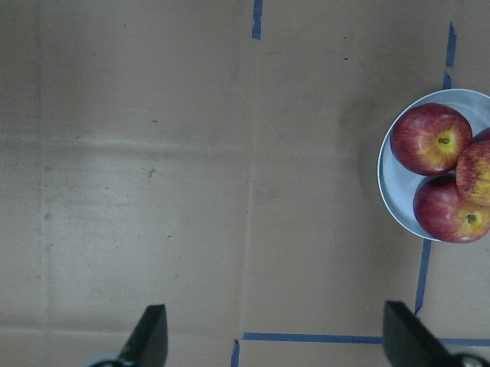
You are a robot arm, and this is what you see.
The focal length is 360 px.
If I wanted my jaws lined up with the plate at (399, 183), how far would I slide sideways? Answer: Right by 17.1 cm.
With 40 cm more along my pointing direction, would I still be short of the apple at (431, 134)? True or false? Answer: False.
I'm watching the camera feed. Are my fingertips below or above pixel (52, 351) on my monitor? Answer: Above.
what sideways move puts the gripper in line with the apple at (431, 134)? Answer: Right by 17.5 cm.
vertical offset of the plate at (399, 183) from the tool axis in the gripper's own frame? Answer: Up by 3.0 cm.
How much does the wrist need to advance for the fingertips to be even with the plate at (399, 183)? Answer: Approx. 27.8 cm.
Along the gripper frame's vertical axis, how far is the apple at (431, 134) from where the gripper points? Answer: Up by 8.8 cm.
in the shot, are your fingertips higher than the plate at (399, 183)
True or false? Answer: False.
